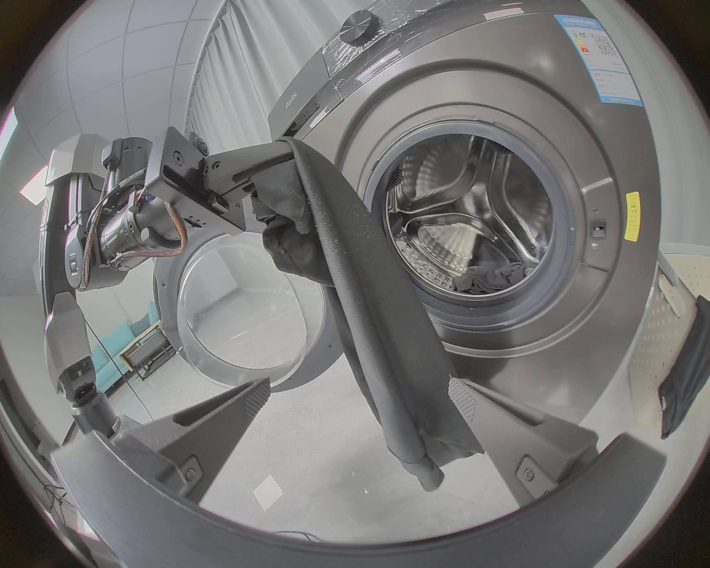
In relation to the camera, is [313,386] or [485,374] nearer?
[485,374]

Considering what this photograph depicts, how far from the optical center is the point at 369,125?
0.23 m

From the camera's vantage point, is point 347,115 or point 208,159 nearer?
point 208,159

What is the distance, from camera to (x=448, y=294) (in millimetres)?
381

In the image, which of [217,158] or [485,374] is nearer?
[217,158]

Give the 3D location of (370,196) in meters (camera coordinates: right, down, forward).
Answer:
(0.025, -0.145, 0.298)

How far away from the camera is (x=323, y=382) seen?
2.323 ft

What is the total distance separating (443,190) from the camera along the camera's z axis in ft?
1.54

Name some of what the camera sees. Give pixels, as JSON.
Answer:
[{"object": "garment", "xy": [385, 348]}]

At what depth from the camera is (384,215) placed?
0.37 metres

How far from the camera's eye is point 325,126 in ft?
0.86

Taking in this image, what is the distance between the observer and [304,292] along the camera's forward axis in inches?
14.22

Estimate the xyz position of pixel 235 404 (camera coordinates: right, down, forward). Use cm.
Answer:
(-5.1, 5.1, 6.5)

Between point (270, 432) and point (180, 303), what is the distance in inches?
22.07

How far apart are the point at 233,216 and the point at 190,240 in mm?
233

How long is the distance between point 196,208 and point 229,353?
1.197 feet

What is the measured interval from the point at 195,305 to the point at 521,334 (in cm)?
59.6

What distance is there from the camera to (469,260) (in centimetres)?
55.2
